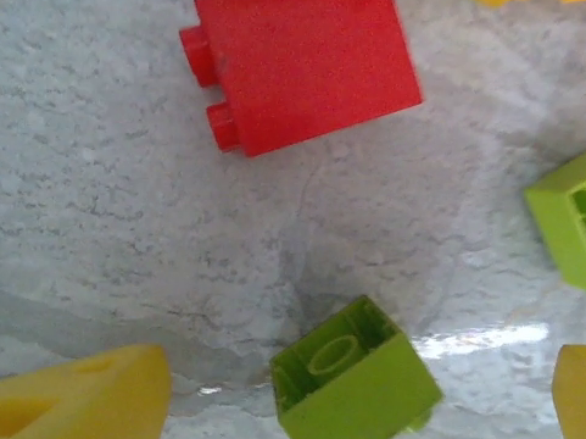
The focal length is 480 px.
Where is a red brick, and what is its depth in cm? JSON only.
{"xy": [306, 51], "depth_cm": 9.3}
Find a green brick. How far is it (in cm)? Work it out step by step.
Position in the image: (350, 387)
Endpoints: (289, 435), (412, 345)
Size in the image = sqrt((412 - 289)^2 + (435 - 345)^2) = 152 px
True size: about 3.1 cm
Distance = focal length * true size / size in the image = 480 * 3.1 / 152 = 9.8 cm
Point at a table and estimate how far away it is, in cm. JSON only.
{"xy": [82, 166], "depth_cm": 11.4}
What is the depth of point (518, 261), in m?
0.142
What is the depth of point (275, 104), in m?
0.093
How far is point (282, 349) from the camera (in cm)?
12.7
